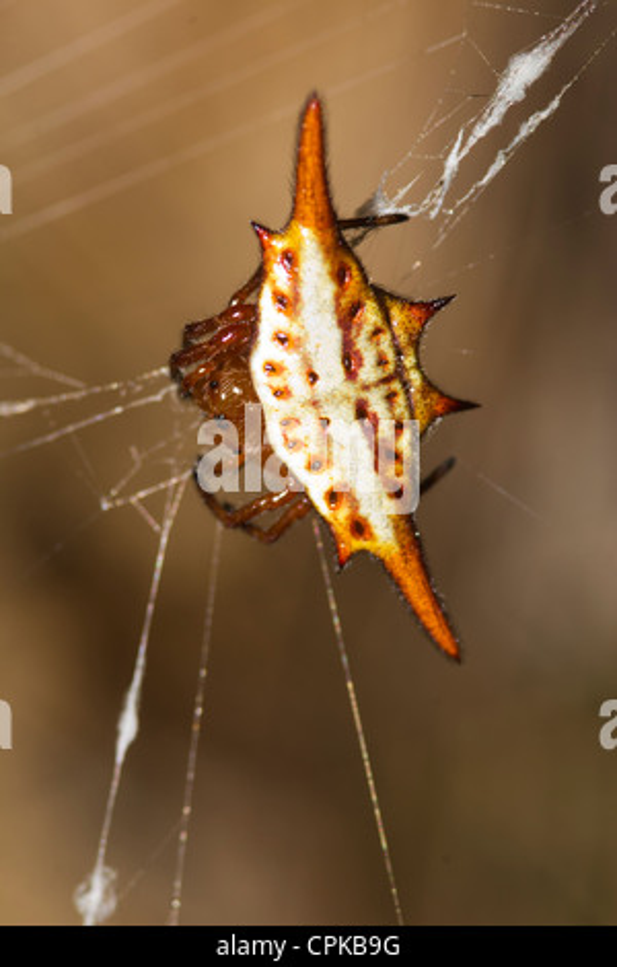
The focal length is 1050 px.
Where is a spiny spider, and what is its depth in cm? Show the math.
Pixel: (323, 381)
Edge pixels: (311, 97), (451, 657)
Size in the image = √((451 − 311)² + (657 − 97)²) = 577 px
Actual size ≈ 1.5 cm
Depth = focal length × actual size ÷ size in the image = 1050 × 1.5 ÷ 577 = 2.7 cm
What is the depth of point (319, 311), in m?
0.027
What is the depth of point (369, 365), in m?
0.027
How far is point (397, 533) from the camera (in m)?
0.028
